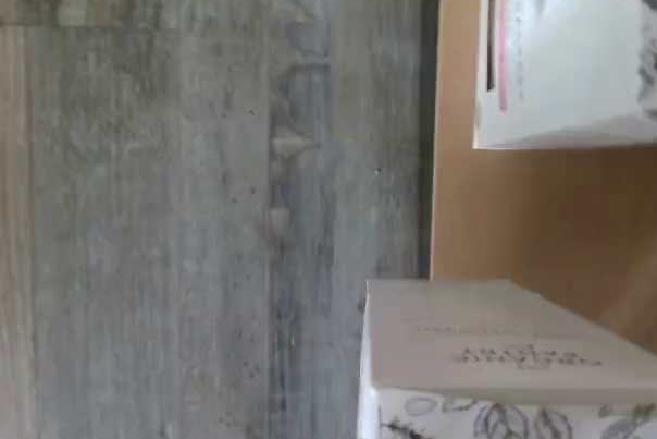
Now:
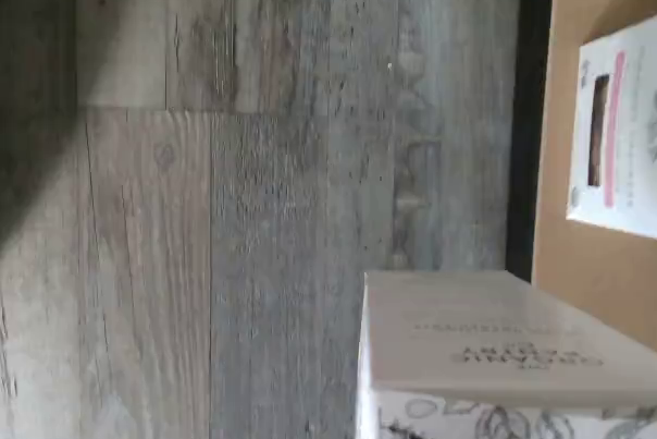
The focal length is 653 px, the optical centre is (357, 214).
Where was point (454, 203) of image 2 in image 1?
[348, 143]
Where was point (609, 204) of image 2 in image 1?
[504, 106]
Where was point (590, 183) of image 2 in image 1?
[488, 87]
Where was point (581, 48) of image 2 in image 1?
out of view
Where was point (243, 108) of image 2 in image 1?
[68, 20]
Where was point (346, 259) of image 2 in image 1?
[209, 215]
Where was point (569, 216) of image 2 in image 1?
[475, 144]
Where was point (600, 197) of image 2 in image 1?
[496, 101]
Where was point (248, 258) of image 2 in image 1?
[80, 213]
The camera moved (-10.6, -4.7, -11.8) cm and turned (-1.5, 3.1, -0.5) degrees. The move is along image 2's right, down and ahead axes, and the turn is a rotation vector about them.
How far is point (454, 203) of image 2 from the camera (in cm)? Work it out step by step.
In image 1: (348, 143)
Lens distortion: small
Without the rotation = (348, 143) rotated by (1.5, -3.1, 0.5) degrees = (313, 125)
Disparity in x = 313 - 454 = -141 px
Pixels from centre = 313 - 357 = -44 px
Depth = (focal length * move right - pixels from centre * move ahead) / disparity = (653 * (-10.6) - (-44) * (-11.8)) / (-141) = (-6921.8 - 519.2) / (-141) = -7441 / (-141) = 52.8 cm
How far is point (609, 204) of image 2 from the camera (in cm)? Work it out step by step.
In image 1: (504, 106)
Lens distortion: small
Without the rotation = (504, 106) rotated by (1.5, -3.1, 0.5) degrees = (469, 91)
Disparity in x = 469 - 609 = -140 px
Pixels from centre = 469 - 357 = 112 px
Depth = (focal length * move right - pixels from centre * move ahead) / disparity = (653 * (-10.6) - 112 * (-11.8)) / (-140) = (-6921.8 - (-1321.6)) / (-140) = -5600.2 / (-140) = 40.0 cm
